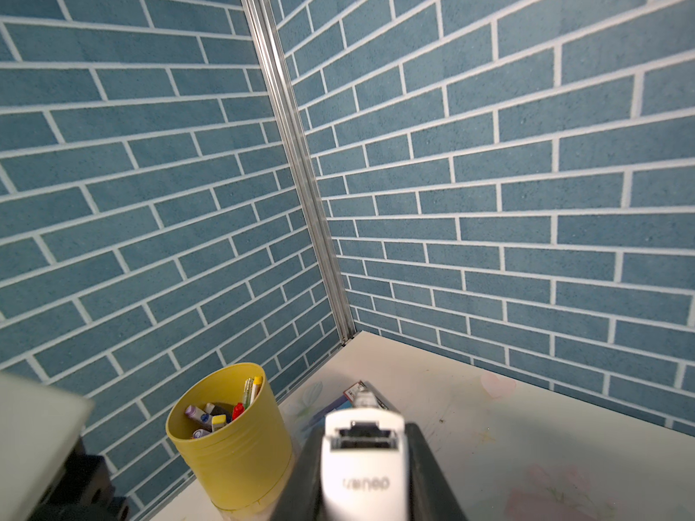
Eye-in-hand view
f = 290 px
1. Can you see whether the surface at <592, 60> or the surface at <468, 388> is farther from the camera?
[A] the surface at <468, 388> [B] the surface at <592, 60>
[A]
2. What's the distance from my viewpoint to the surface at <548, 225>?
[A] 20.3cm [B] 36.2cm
[B]
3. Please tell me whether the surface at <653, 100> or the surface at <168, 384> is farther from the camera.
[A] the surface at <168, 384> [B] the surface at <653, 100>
[A]
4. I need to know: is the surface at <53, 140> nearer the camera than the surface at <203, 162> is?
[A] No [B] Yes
[B]
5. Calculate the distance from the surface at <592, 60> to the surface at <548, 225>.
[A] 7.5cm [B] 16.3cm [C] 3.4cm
[B]
